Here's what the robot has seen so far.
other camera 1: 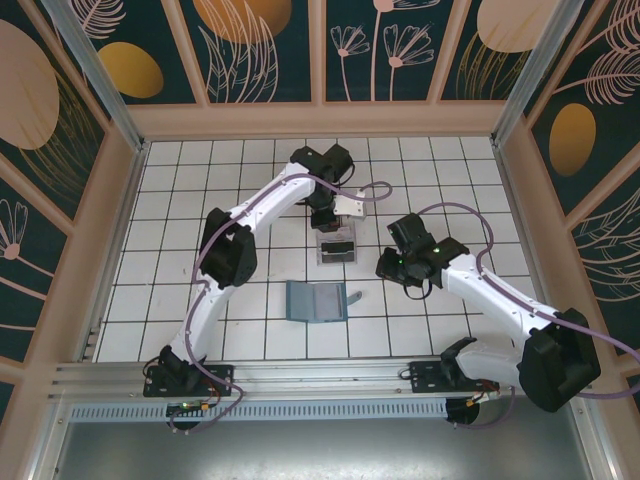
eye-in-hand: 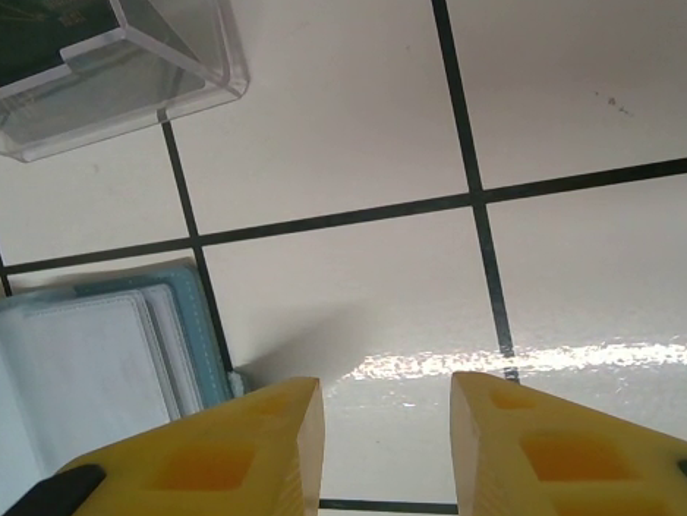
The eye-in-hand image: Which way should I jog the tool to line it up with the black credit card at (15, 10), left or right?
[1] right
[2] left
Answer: 2
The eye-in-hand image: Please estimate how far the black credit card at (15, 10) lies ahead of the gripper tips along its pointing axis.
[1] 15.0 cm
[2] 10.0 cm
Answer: 2
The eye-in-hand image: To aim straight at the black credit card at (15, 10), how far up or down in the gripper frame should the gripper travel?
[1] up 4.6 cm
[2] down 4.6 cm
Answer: 1
